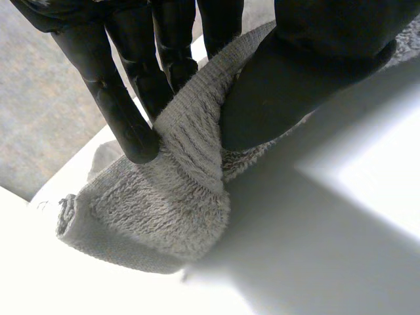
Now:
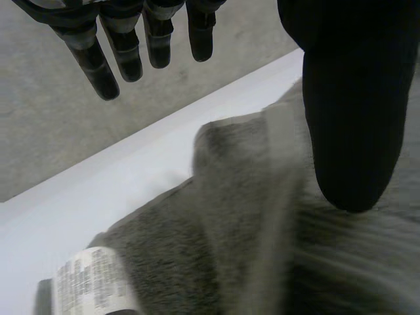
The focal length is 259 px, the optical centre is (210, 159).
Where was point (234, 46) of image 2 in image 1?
out of view
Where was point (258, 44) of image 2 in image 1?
out of view
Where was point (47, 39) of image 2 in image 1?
out of view
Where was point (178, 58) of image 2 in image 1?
out of view
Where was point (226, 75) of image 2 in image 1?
out of view
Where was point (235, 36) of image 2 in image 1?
out of view
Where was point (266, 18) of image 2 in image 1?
out of view
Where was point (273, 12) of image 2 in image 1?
out of view
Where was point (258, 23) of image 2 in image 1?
out of view
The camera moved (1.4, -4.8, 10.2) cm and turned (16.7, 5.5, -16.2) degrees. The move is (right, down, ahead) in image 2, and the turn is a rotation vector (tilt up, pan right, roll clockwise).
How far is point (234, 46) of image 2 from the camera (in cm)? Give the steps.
Match in image 1: out of view, so can't triangulate
Estimated depth ≈ 67.4 cm
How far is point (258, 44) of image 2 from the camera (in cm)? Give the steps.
Match in image 1: out of view, so can't triangulate
Estimated depth ≈ 70.2 cm
